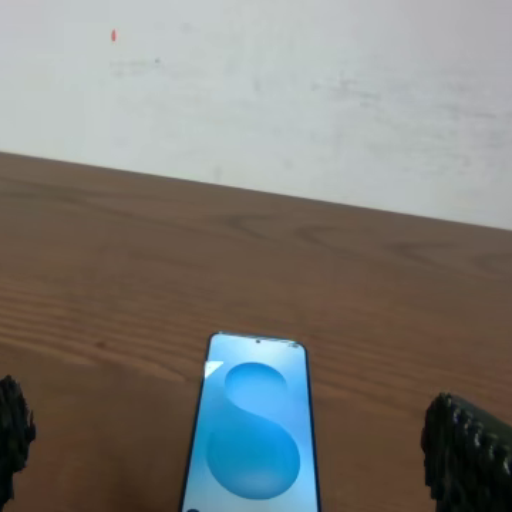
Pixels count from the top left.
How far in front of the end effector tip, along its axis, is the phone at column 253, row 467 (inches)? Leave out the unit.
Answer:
4.4
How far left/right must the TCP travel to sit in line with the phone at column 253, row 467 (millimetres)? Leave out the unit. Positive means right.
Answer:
16
